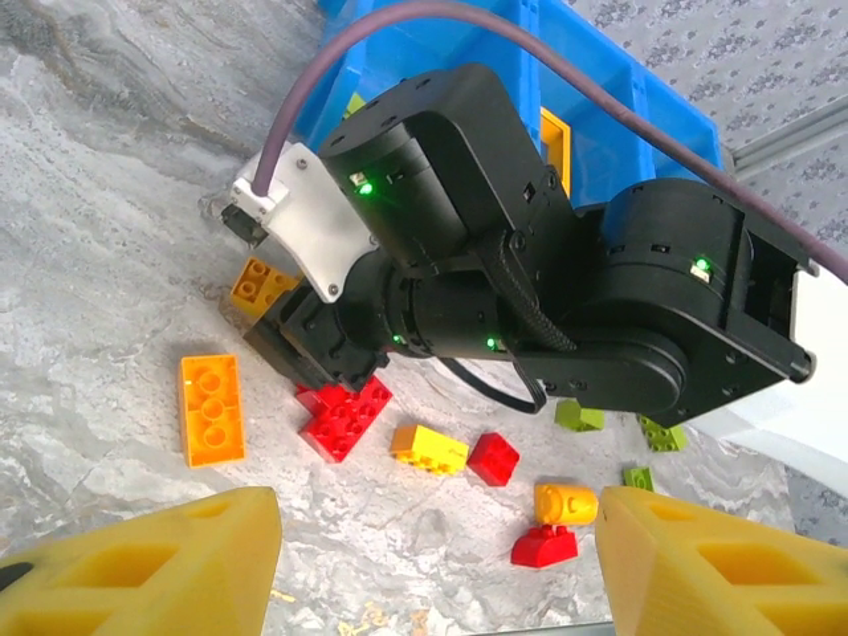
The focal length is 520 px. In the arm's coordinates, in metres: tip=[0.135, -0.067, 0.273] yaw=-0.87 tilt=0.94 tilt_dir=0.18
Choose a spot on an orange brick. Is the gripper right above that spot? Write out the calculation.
Orange brick: pixel (213, 408)
Spot straight below the gripper: (182, 500)
Error right in the picture ≈ 0.007 m
Error up in the picture ≈ 0.052 m
Picture right, in the arm's axes = (cos(yaw), sin(yaw)) = (cos(-0.87), sin(-0.87)) = (0.645, -0.764)
Picture up, in the arm's axes = (-sin(yaw), cos(yaw)) = (0.764, 0.645)
Move = error right * picture right + error up * picture up = 0.007 * (0.645, -0.764) + 0.052 * (0.764, 0.645) = (0.044, 0.028) m
Target = tip + move = (0.135, -0.067) + (0.044, 0.028) = (0.179, -0.039) m
Length of the move = sqrt(0.044^2 + 0.028^2) = 0.052 m
Lined up (within 0.02 m)? 0.052 >= 0.02, so no
